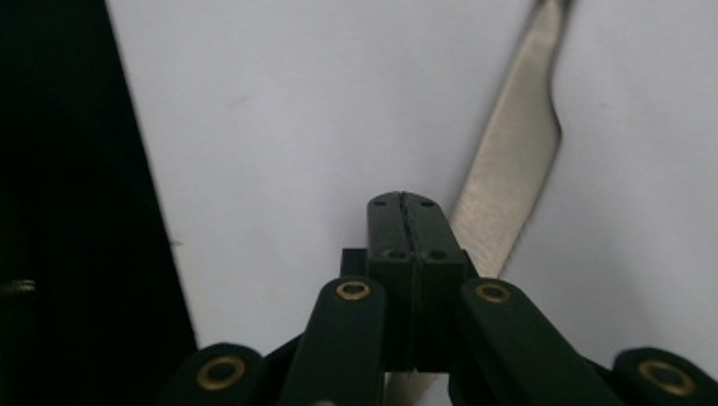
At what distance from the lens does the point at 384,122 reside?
11.7cm

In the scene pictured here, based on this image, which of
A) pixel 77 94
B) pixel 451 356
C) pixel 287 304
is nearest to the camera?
pixel 451 356

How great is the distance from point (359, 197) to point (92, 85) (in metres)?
0.105

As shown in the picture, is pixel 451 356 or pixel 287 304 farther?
pixel 287 304

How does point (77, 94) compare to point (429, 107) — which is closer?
point (429, 107)

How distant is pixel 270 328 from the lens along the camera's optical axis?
0.352 feet

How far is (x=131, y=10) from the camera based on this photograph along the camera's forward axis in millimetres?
129

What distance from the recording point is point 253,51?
0.124 meters

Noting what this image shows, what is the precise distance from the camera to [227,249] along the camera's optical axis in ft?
0.368

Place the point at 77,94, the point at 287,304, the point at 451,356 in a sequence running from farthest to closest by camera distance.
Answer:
the point at 77,94 → the point at 287,304 → the point at 451,356

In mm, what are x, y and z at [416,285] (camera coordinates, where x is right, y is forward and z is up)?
(10, 71, -14)

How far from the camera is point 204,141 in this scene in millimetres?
119

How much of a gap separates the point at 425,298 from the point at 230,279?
0.199 ft

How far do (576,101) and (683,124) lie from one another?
2.9cm

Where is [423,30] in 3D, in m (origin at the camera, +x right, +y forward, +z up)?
(0.019, 0.122, 0.052)

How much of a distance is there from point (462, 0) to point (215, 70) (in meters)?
0.079

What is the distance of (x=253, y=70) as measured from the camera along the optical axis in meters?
0.122

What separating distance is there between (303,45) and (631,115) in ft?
0.317

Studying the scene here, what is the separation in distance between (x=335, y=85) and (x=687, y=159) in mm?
100

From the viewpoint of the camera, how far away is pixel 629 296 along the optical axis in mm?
104

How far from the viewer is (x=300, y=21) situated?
12.5 cm

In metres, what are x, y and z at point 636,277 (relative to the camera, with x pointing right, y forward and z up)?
(0.072, 0.105, -0.019)
